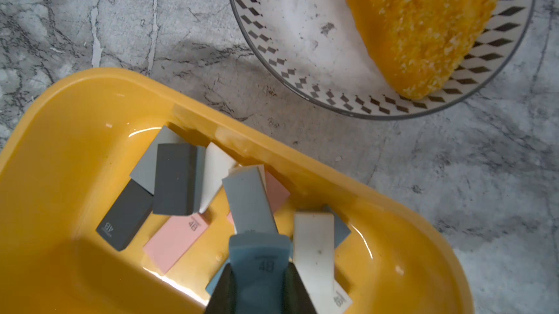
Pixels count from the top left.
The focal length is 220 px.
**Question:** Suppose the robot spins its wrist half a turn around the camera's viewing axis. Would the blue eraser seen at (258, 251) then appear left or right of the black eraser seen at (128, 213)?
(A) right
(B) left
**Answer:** (B) left

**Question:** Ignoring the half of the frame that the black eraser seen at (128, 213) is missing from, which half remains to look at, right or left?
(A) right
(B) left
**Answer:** (B) left

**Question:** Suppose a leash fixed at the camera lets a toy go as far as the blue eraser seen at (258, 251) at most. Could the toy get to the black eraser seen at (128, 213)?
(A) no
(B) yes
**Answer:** (A) no

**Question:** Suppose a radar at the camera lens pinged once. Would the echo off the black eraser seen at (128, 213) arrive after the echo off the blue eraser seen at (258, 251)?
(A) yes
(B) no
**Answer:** (A) yes

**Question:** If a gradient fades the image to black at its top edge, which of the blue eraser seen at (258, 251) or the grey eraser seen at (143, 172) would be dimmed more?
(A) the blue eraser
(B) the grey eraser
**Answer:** (B) the grey eraser

